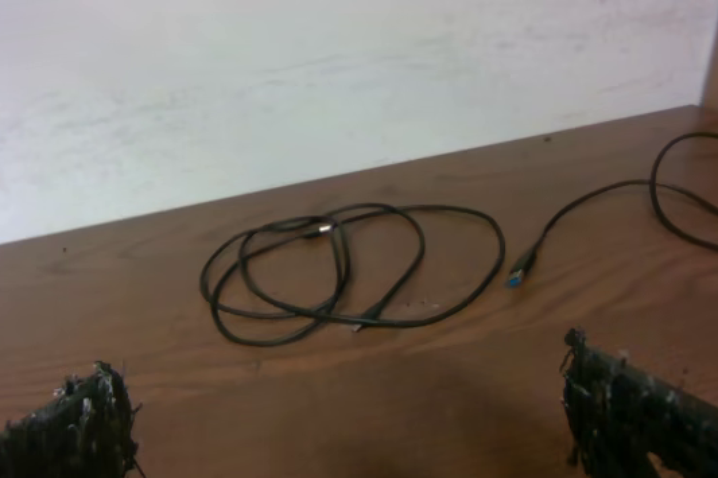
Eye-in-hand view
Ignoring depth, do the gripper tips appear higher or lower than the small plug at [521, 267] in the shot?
lower

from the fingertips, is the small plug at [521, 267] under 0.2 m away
no

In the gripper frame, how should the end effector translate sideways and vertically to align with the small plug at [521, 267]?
0.159 m right / 0.105 m down

